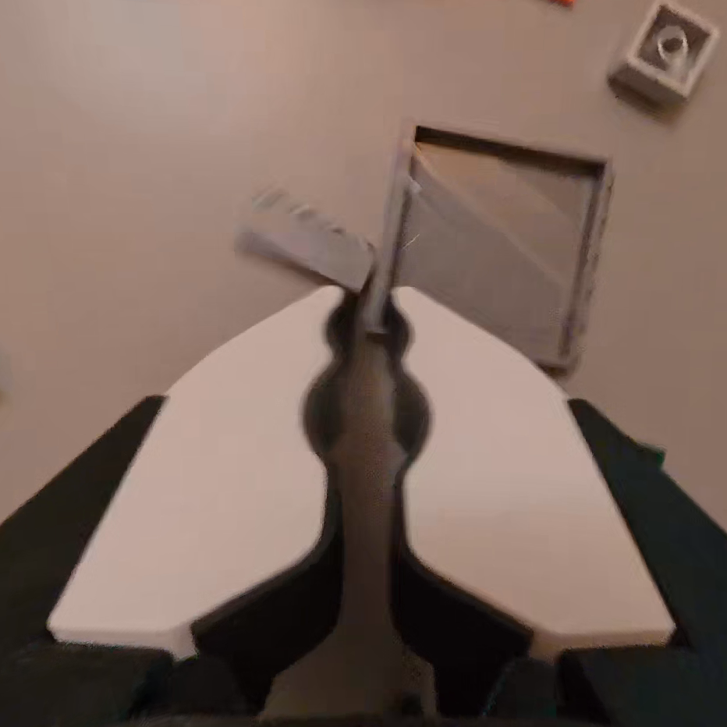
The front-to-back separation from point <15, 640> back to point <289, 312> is 5 cm.
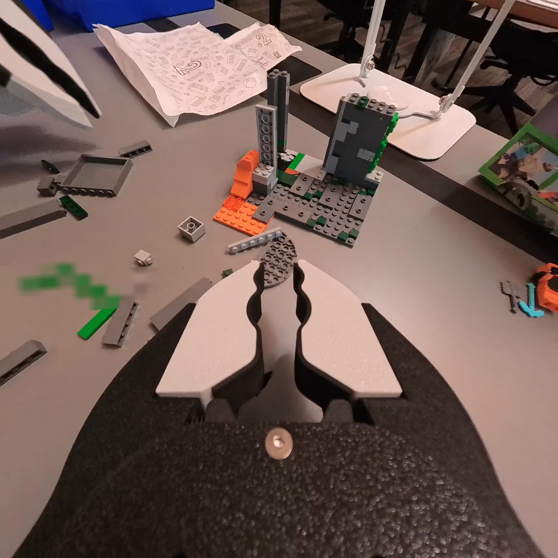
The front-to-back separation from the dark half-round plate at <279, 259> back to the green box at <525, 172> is 4 cm.
